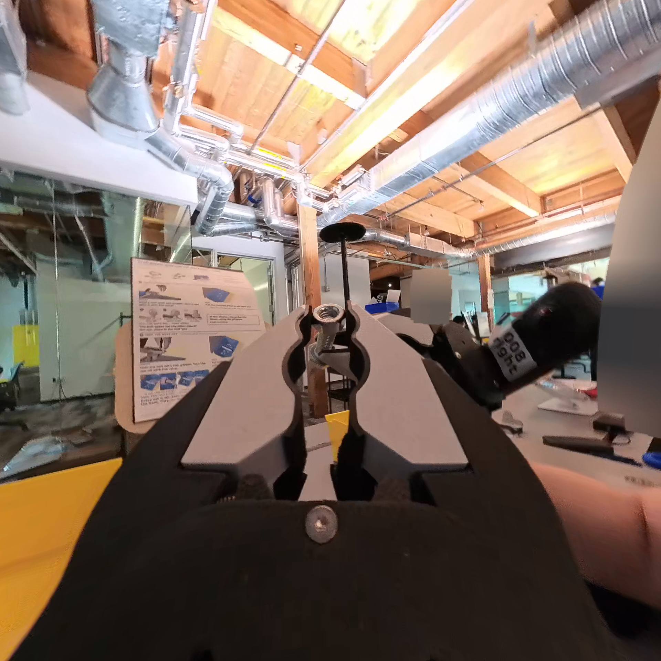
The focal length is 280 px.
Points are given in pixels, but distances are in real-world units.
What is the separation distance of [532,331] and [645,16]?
2624 millimetres

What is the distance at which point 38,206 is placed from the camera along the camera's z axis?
129.91 inches

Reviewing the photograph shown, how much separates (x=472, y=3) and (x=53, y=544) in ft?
10.071

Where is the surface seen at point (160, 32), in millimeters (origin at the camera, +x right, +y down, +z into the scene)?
(-992, -1737, 1617)

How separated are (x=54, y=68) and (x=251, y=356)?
3713mm

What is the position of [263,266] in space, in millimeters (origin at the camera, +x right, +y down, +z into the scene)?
(-1182, -1121, 4894)

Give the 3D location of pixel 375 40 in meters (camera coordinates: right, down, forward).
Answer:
(0.374, -2.435, 2.328)

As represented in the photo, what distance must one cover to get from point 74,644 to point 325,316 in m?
0.126

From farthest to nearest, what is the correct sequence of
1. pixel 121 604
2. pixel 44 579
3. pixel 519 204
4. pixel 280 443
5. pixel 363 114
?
pixel 519 204 > pixel 363 114 > pixel 44 579 > pixel 280 443 > pixel 121 604

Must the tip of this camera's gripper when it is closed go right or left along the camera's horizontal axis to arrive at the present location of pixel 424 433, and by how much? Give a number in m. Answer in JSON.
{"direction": "right", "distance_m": 0.024}

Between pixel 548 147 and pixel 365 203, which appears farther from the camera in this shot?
pixel 548 147

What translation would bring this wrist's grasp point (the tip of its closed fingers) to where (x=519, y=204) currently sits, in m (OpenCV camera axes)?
(3.201, -2.120, 4.539)

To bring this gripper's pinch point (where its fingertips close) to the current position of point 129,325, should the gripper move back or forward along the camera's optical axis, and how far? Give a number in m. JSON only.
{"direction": "forward", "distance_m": 0.412}

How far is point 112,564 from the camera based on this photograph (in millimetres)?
49

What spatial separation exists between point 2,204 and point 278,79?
341.6 centimetres

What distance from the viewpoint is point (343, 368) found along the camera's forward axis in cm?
16.3

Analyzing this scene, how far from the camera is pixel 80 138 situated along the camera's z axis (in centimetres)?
227.2

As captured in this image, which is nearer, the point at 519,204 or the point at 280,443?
the point at 280,443

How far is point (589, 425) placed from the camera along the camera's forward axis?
2.886 ft

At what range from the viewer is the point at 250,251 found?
4444mm

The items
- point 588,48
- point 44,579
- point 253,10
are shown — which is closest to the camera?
point 44,579

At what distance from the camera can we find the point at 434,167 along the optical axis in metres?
2.728

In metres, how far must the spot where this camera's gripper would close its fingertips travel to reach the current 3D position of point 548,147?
5.371

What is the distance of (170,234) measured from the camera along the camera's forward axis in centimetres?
368.3

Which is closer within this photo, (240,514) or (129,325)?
(240,514)

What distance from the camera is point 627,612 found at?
0.271 meters

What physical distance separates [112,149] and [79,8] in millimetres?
862
